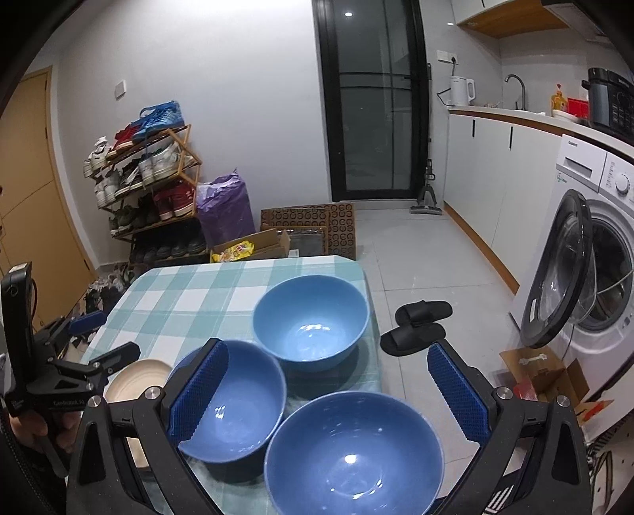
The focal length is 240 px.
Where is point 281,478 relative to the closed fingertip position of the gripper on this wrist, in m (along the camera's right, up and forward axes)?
(-0.048, -0.169, 0.048)

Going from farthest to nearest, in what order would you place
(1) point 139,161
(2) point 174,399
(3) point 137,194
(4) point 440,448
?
1. (3) point 137,194
2. (1) point 139,161
3. (4) point 440,448
4. (2) point 174,399

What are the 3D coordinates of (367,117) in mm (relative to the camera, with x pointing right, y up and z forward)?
(297, 1163, 1515)

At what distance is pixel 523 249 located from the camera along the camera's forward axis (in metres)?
0.903

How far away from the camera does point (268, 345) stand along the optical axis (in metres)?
0.338

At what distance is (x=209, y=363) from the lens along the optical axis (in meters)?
0.087

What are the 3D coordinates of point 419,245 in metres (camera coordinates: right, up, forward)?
(0.582, 0.183, 1.471)

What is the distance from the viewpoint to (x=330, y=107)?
146.3cm

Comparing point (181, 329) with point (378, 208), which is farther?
point (378, 208)

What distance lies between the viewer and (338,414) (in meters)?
0.243

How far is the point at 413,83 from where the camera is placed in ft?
4.263

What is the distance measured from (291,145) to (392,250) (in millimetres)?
840

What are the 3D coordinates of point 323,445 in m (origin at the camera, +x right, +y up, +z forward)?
(-0.005, -0.203, 0.238)

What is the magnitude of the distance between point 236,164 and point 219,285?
841mm

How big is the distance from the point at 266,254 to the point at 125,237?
1119 mm

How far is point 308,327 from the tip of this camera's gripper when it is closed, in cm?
30.4

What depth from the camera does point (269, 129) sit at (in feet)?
3.315

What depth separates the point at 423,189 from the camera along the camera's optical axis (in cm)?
175.5

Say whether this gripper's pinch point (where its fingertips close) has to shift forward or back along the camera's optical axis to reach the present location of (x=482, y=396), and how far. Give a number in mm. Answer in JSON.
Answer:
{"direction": "back", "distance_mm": 67}

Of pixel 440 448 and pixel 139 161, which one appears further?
pixel 139 161

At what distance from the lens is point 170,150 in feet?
2.735

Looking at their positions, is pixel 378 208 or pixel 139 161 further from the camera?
pixel 378 208

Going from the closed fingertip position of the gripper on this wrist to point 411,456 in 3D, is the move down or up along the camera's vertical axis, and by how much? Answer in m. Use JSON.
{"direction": "down", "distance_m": 0.162}

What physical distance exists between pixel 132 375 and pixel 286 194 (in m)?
1.109

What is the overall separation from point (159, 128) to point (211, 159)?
369mm

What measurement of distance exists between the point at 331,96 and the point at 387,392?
181.8cm

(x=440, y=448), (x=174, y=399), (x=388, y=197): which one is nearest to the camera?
(x=174, y=399)
